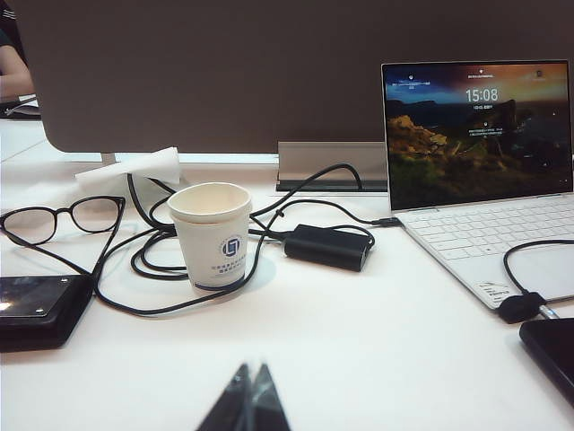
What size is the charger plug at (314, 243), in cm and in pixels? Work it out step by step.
Actual span: about 9.2 cm
Edge pixels: (286, 238), (367, 254)
Span in pixels = sqrt((367 - 286)^2 + (254 - 238)^2) = 83 px
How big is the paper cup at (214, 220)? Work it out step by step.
Actual span: about 10.4 cm
Edge pixels: (204, 183), (233, 286)
Span in pixels = sqrt((233 - 204)^2 + (286 - 183)^2) = 107 px
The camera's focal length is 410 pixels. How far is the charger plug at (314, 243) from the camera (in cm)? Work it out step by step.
Depth = focal length * actual span / span in pixels = 410 * 9.2 / 83 = 45.4 cm
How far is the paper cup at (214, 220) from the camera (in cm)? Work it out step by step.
Depth = focal length * actual span / span in pixels = 410 * 10.4 / 107 = 39.9 cm
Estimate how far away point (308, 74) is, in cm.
67.7
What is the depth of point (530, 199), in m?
0.59
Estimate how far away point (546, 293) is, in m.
0.39
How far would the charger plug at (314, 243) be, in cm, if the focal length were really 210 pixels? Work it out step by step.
Depth = focal length * actual span / span in pixels = 210 * 9.2 / 83 = 23.3 cm
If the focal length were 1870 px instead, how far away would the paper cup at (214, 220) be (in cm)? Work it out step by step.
Depth = focal length * actual span / span in pixels = 1870 * 10.4 / 107 = 181.8 cm
